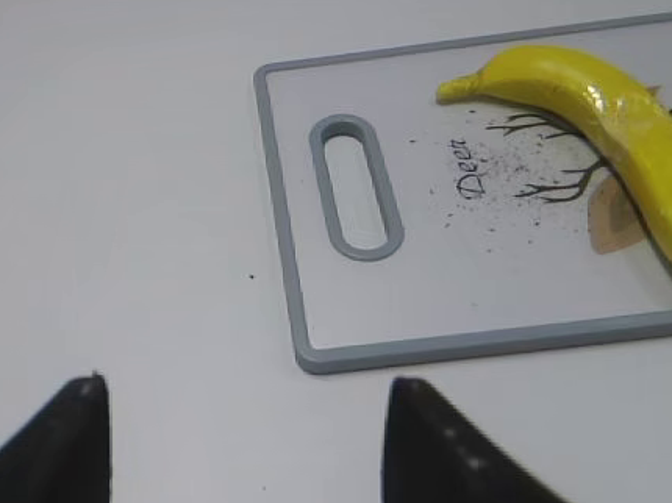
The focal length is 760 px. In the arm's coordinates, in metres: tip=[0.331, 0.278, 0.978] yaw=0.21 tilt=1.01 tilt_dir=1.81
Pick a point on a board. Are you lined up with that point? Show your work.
Board: pixel (478, 341)
Spot straight below the gripper: below the picture
Error right in the picture ≈ 0.106 m
Error up in the picture ≈ 0.138 m
Picture right, in the arm's axes = (cos(yaw), sin(yaw)) = (cos(0.21), sin(0.21)) = (0.978, 0.208)
Picture up, in the arm's axes = (-sin(yaw), cos(yaw)) = (-0.208, 0.978)
Move = error right × picture right + error up × picture up = 0.106 × (0.978, 0.208) + 0.138 × (-0.208, 0.978) = (0.075, 0.157) m
New position = tip + move = (0.331, 0.278) + (0.075, 0.157) = (0.406, 0.435) m
Distance to move = √(0.075² + 0.157²) = 0.174 m
Lined up (within 0.02 m)? 0.174 ≥ 0.02, so no
